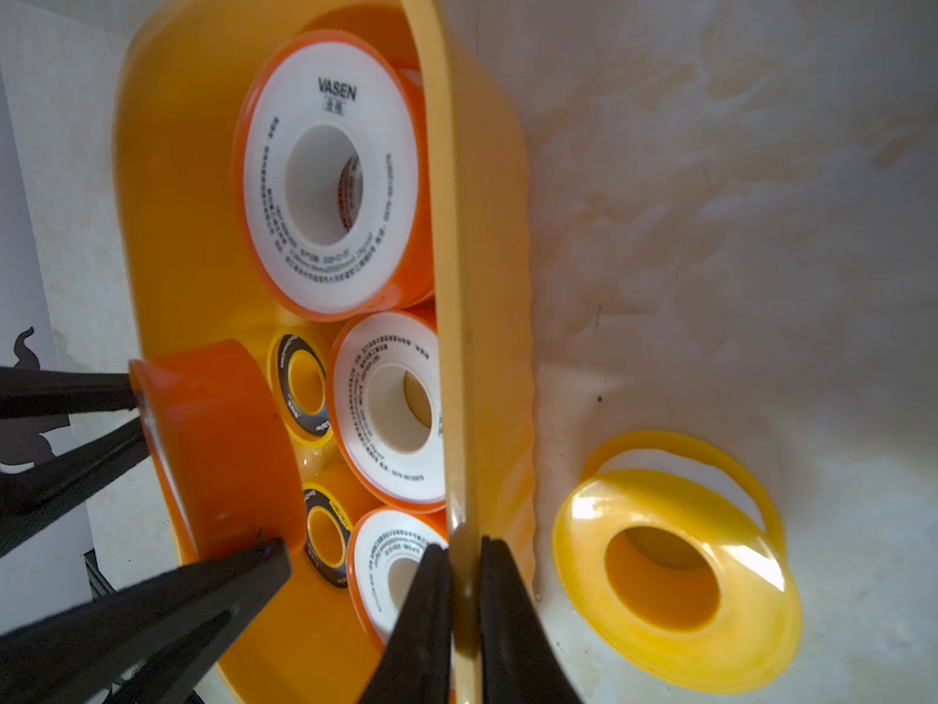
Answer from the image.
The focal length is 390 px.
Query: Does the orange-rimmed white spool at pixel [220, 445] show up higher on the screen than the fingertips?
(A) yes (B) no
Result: (A) yes
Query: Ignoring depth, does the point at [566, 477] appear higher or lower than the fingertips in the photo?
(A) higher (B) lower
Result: (A) higher
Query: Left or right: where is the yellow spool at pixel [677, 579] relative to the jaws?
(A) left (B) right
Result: (B) right
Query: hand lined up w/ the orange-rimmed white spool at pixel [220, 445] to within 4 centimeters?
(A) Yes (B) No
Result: (B) No
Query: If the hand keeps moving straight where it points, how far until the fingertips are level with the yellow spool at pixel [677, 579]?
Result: 1.5 centimeters.
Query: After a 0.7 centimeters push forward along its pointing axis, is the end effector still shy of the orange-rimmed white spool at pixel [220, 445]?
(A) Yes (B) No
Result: (A) Yes
